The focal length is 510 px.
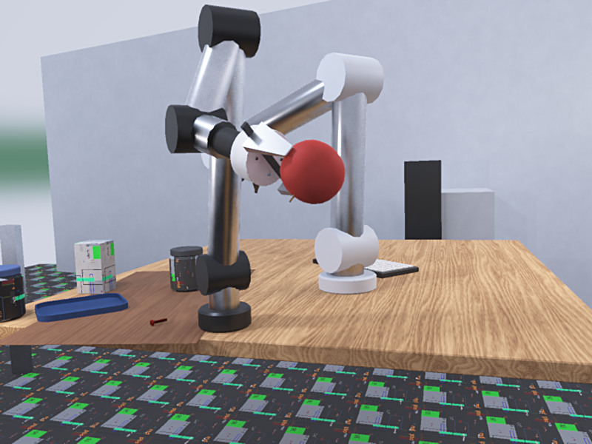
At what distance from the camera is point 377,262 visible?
4.610 feet

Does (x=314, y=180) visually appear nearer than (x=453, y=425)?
Yes

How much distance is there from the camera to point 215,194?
2.759 feet

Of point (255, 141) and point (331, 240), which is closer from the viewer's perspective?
point (255, 141)

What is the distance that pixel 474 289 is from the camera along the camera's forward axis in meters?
1.12

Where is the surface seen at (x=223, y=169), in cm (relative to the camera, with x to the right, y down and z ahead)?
(-11.7, -8.6, 82.7)

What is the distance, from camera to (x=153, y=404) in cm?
241.9

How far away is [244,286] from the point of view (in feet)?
2.94

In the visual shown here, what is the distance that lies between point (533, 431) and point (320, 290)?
145.1 centimetres

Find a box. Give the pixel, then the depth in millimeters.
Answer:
[95, 266], 1193 millimeters

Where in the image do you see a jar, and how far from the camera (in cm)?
(183, 268), 117.5 cm

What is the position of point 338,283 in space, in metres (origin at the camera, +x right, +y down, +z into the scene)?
(0.093, 0.133, 1.113)

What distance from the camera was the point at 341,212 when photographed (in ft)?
3.68

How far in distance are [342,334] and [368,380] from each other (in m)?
1.90

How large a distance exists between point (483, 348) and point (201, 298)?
60.8cm

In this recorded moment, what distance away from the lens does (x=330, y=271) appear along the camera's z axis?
1.14 meters

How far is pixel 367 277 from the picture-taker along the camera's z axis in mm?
1125

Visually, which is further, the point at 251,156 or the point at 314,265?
the point at 314,265

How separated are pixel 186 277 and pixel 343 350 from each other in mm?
520

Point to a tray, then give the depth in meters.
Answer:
(80, 307), 1.064 meters
